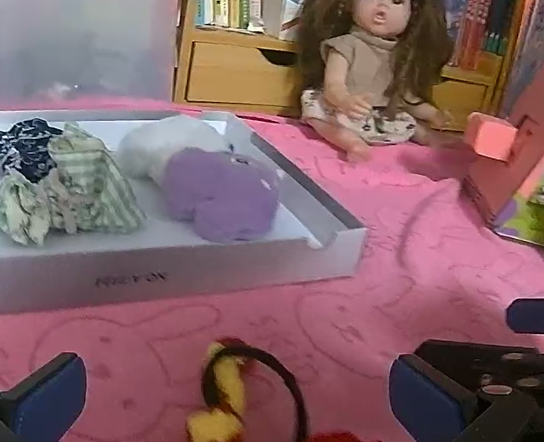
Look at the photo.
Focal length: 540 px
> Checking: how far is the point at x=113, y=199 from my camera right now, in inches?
12.2 in
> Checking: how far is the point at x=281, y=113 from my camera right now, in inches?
25.8 in
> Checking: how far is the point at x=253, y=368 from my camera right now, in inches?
9.8 in
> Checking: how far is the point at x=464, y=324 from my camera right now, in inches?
12.6 in
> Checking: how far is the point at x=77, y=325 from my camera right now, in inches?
9.7 in
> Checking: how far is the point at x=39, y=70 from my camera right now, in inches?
19.5 in
